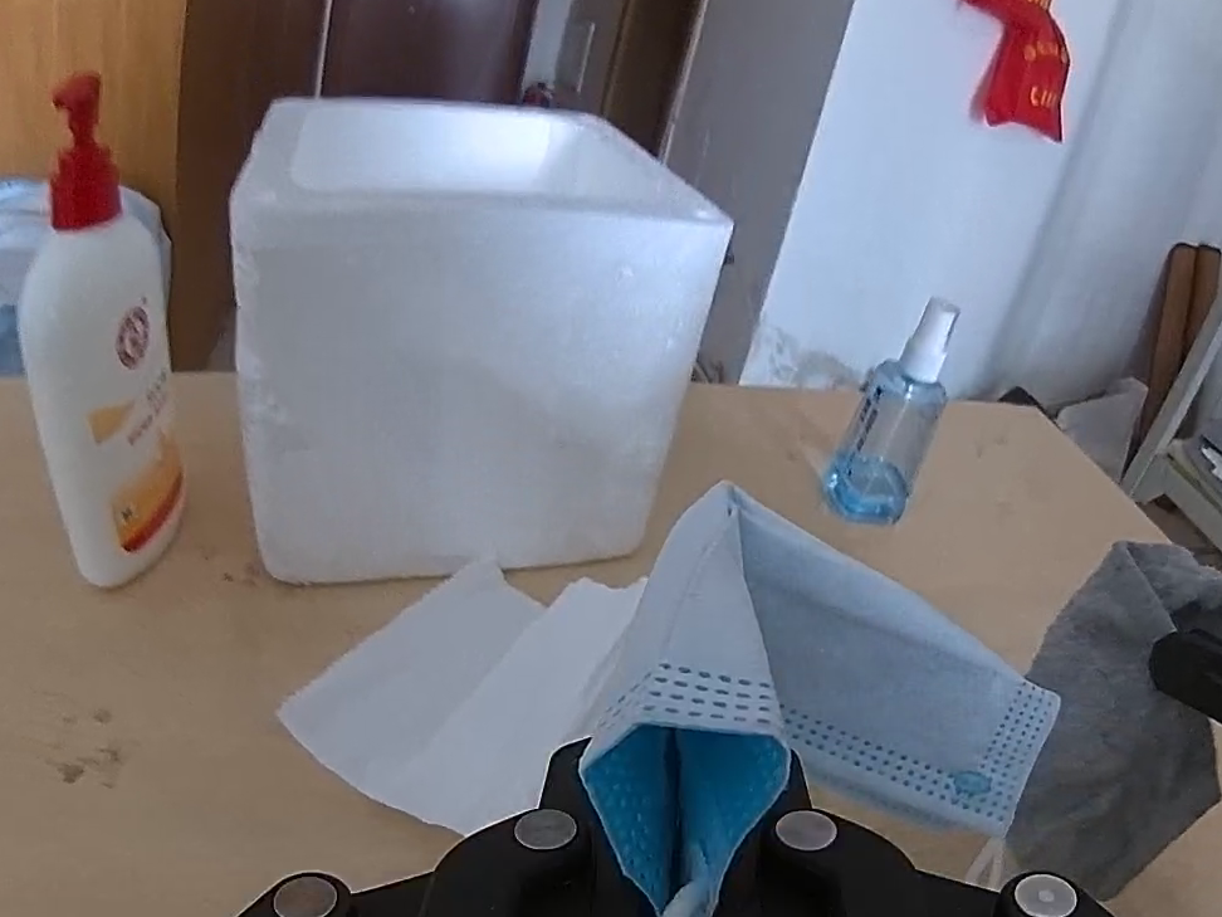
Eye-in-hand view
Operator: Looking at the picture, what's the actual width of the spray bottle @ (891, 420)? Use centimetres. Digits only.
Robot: 4.3
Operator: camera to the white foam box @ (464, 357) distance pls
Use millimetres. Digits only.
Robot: 255
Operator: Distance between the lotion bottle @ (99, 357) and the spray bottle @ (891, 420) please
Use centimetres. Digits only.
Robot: 36.2
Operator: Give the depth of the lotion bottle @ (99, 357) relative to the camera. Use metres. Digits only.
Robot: 0.214
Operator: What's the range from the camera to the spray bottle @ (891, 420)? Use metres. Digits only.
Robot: 0.393
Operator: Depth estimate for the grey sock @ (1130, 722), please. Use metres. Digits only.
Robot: 0.194
